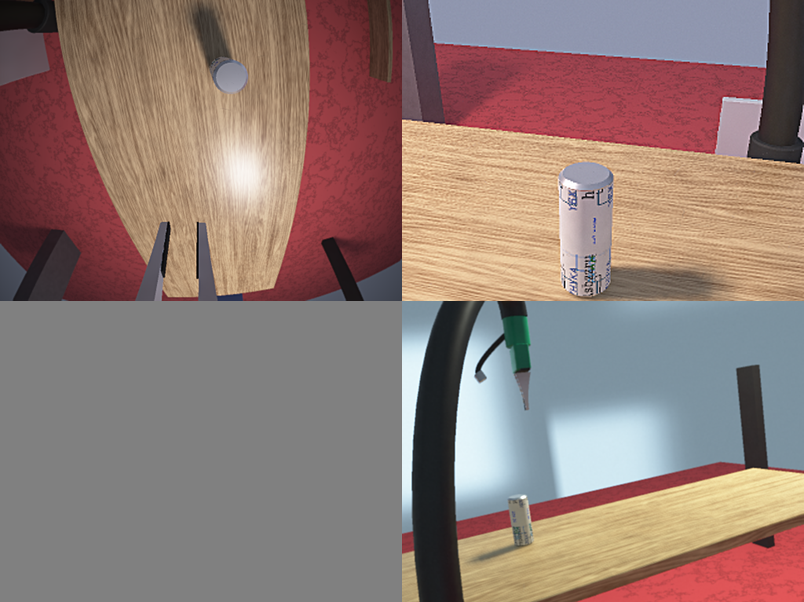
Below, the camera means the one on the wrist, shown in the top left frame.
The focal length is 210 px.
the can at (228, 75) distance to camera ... 11.4 inches
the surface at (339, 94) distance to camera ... 50.8 inches
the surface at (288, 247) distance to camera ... 83.3 inches
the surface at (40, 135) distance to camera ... 56.8 inches
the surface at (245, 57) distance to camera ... 15.7 inches
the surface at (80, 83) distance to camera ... 16.4 inches
